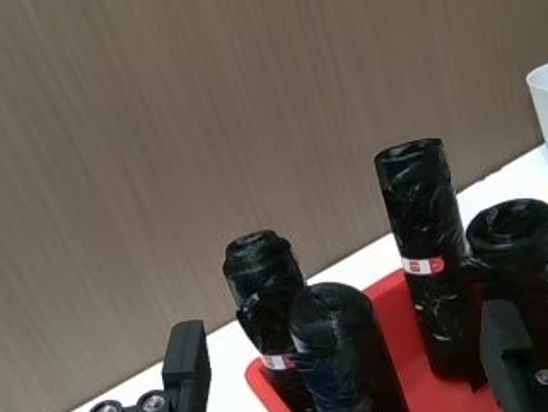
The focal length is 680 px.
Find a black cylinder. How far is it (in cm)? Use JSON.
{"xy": [342, 353], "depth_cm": 29.6}
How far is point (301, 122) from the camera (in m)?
0.61
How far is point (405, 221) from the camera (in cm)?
42.7
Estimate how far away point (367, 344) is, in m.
0.30
